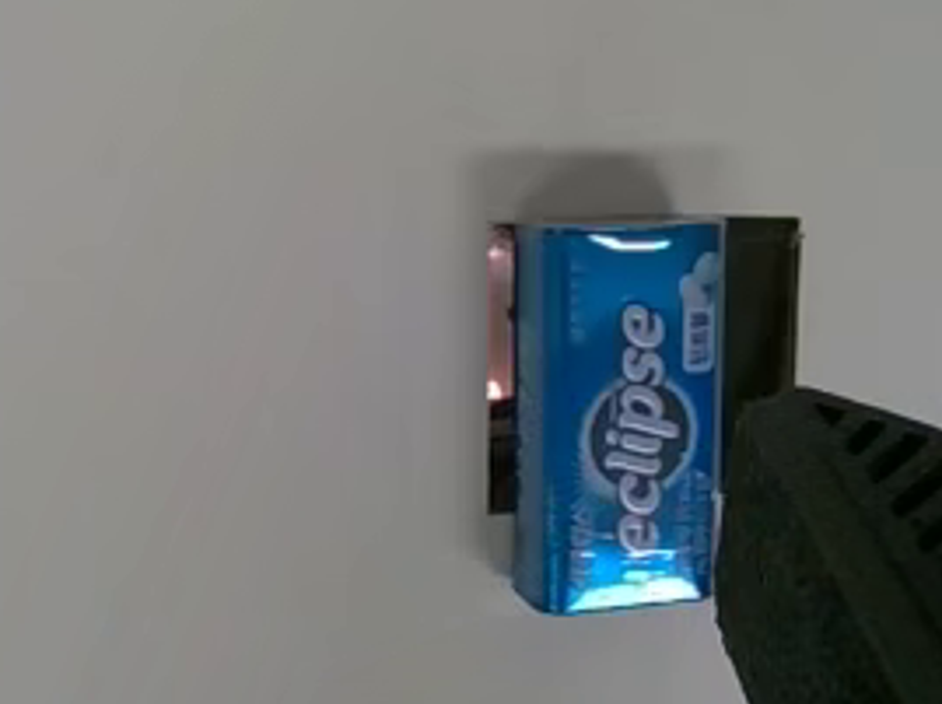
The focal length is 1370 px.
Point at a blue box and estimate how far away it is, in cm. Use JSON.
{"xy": [618, 302], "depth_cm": 26.1}
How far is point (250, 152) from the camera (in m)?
0.26
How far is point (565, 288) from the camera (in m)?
0.26
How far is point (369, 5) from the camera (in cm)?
26.6
